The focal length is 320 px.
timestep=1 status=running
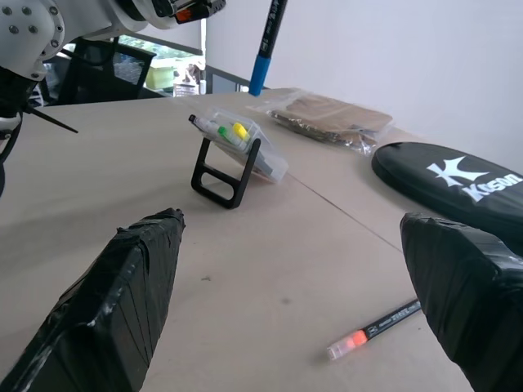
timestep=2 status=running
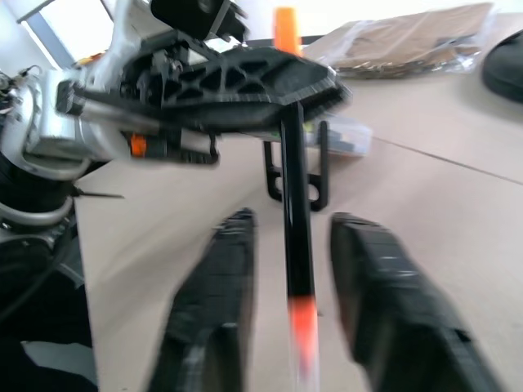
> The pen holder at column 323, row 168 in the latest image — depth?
28.3 centimeters.
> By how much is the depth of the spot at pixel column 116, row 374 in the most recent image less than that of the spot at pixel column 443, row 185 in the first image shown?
13.7 centimeters.
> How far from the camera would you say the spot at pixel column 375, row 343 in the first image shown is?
23.6 centimeters.
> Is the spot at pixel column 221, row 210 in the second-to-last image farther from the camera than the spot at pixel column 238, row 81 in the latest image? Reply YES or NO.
YES.
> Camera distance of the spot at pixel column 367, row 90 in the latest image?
44.6 centimeters.
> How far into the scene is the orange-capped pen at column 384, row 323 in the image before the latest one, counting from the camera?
24.8 centimeters.
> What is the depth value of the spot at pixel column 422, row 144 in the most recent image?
31.7 centimeters.
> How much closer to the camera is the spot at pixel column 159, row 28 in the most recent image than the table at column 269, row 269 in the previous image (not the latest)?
14.1 centimeters.
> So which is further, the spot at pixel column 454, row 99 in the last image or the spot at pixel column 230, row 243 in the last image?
The spot at pixel column 454, row 99 in the last image.
